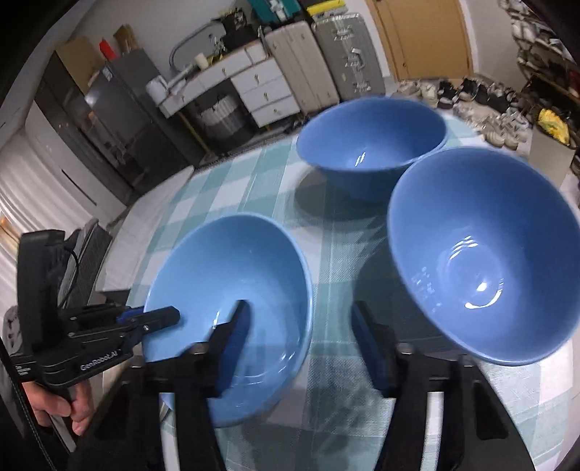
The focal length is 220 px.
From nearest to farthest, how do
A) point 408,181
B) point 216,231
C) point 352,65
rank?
point 408,181 < point 216,231 < point 352,65

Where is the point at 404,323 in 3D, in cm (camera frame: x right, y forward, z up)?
(9.0, 17.0, -6.2)

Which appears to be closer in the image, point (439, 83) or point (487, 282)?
point (487, 282)

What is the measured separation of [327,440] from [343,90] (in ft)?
5.596

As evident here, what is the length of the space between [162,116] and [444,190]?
210.0 cm

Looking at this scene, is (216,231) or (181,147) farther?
(181,147)

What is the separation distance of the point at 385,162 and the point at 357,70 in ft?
4.512

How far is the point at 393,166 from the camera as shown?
0.151 meters

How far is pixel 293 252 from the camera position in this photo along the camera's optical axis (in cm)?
14.9

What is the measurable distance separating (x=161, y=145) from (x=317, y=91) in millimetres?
1382

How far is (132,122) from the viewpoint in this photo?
1.267 m

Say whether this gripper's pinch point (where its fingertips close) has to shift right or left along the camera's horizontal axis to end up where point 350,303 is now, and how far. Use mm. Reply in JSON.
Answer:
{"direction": "right", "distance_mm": 46}

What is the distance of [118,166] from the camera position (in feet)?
5.533

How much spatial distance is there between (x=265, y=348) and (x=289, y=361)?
32 mm

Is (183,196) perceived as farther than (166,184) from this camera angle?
No

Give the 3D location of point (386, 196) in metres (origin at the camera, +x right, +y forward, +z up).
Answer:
(0.085, 0.201, 0.053)

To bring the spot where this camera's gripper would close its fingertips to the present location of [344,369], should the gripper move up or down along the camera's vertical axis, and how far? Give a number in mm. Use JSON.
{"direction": "down", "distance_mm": 65}

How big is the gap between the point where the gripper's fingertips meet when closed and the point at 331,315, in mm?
81

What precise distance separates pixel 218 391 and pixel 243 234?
0.143 metres

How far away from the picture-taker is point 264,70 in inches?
44.30

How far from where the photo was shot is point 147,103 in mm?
1205

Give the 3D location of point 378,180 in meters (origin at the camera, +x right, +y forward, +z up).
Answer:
(0.065, 0.172, 0.059)

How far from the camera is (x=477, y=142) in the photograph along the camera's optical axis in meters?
0.235

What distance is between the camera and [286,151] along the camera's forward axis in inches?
15.68

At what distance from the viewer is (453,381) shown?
0.198 feet

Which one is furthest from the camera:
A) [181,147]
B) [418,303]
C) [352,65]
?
[181,147]

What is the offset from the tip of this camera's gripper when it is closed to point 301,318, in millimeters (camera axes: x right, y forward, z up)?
(0, 42, -16)
